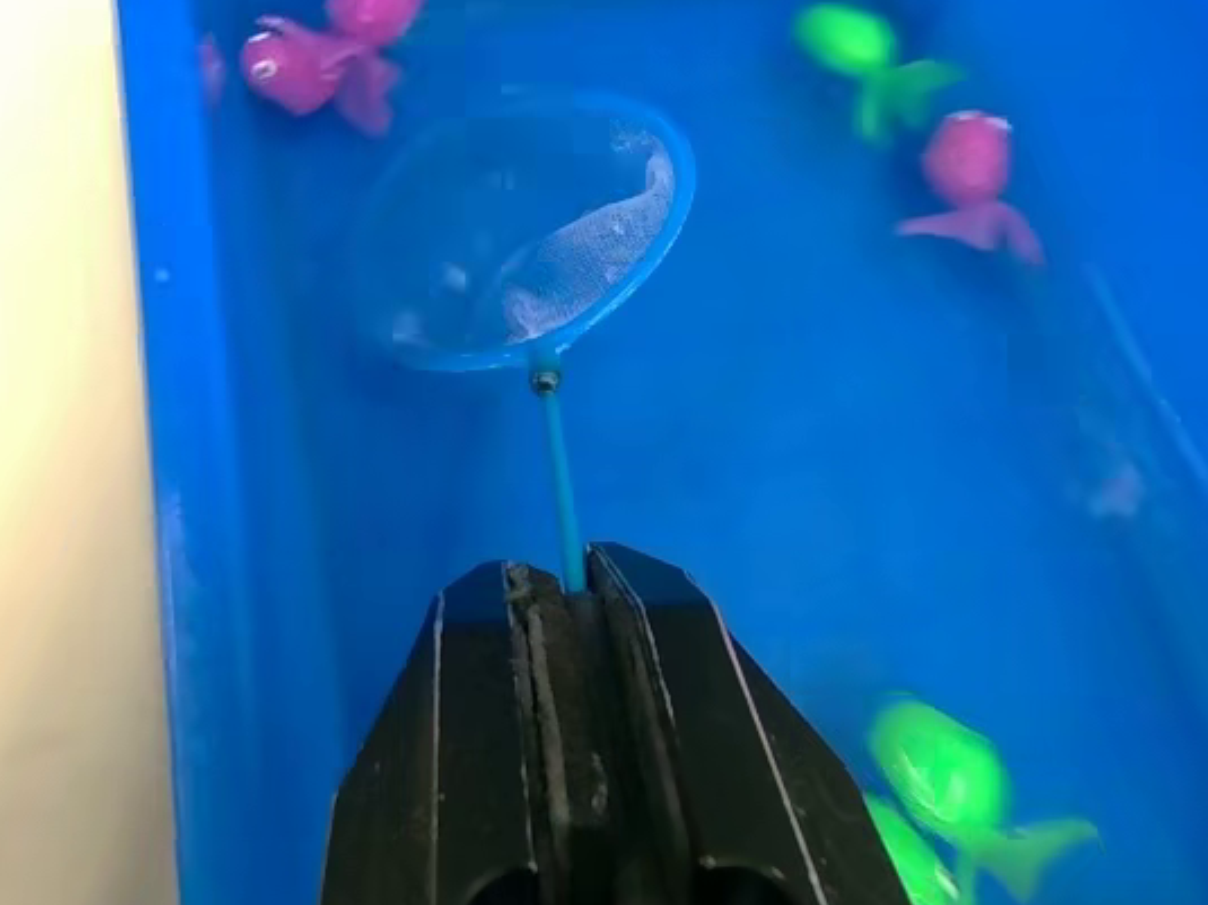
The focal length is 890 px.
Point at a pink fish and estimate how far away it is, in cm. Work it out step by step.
Position in the image: (969, 147)
Edges: (969, 244), (997, 119)
Apparent size = √((997 - 969)² + (244 - 119)²) = 128 px
True size ≈ 2.6 cm
Distance = focal length × true size / apparent size = 890 × 2.6 / 128 = 18.1 cm
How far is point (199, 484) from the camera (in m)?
0.097
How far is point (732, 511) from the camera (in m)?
0.164
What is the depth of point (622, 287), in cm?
15.4
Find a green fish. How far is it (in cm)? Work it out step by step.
Position in the image: (845, 39)
Edges: (796, 27), (926, 113)
Apparent size = √((926 - 796)² + (113 - 27)²) = 156 px
True size ≈ 3.5 cm
Distance = focal length × true size / apparent size = 890 × 3.5 / 156 = 20.0 cm
